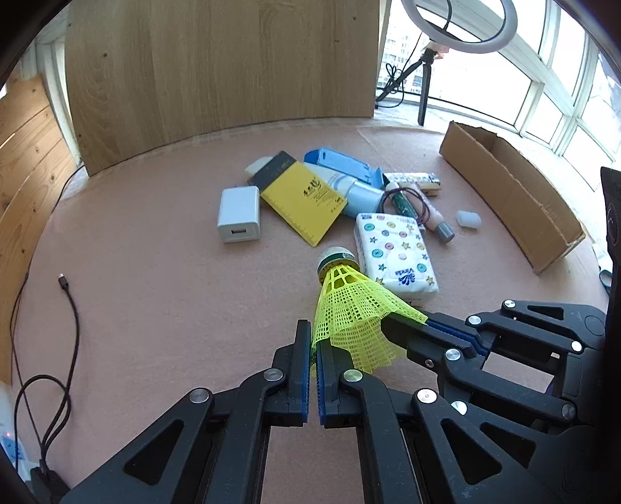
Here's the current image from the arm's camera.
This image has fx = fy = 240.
distance from camera to pixel column 373, row 107?
[A] 0.377 meters
[B] 0.658 meters
=> [A] 0.377 meters
What's the 3D distance the white cap at column 468, row 219 to the blue case at column 345, row 164?
[A] 0.153 meters
[B] 0.100 meters
[C] 0.234 meters
[D] 0.065 meters
=> [A] 0.153 meters
Is the distance from the camera to the open cardboard box at column 512, row 194 smaller than the distance from the camera to the Vinda tissue pack at column 396, row 256?
[A] No
[B] Yes
=> [A] No
camera to the blue case at column 345, row 164 distance pls
[A] 0.390 meters
[B] 0.243 meters
=> [B] 0.243 meters
Depth-wise, the white charger at column 239, row 213 or the neon-yellow plastic shuttlecock at column 349, row 306: which comes first?
[A] the white charger
[B] the neon-yellow plastic shuttlecock
=> [B] the neon-yellow plastic shuttlecock
Estimate the camera's range to the white cap at column 468, row 219.
[A] 0.045 meters
[B] 0.224 meters
[C] 0.131 meters
[D] 0.077 meters
=> [B] 0.224 meters
Where along the depth axis is the yellow notepad at column 303, row 202, counting from the camera?
[A] 0.419 meters
[B] 0.205 meters
[C] 0.100 meters
=> [B] 0.205 meters
